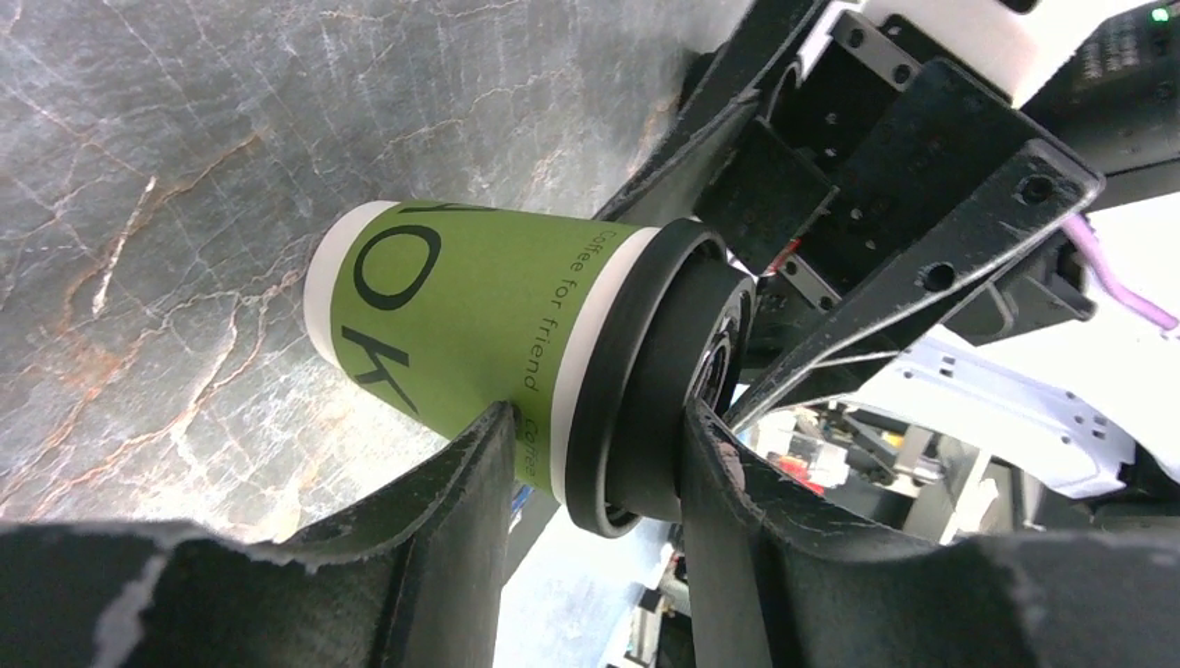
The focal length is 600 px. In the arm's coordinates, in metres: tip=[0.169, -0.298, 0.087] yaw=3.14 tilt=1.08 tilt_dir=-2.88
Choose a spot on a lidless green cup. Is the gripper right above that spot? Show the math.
Lidless green cup: pixel (477, 305)
Going straight down, the gripper lands at: (325, 307)
Offset right in the picture ≈ 0.000 m
Offset up in the picture ≈ 0.022 m
Picture right, in the arm's axes = (cos(yaw), sin(yaw)) = (cos(3.14), sin(3.14)) = (-1.000, 0.002)
Picture up, in the arm's axes = (-sin(yaw), cos(yaw)) = (-0.002, -1.000)
Move = offset right * picture right + offset up * picture up = 0.000 * (-1.000, 0.002) + 0.022 * (-0.002, -1.000) = (0.000, -0.022) m
Target = tip + move = (0.169, -0.298) + (0.000, -0.022) = (0.169, -0.320) m
Length of the move = sqrt(0.000^2 + (-0.022)^2) = 0.022 m
Lined up (within 0.02 m)? 0.022 >= 0.02, so no
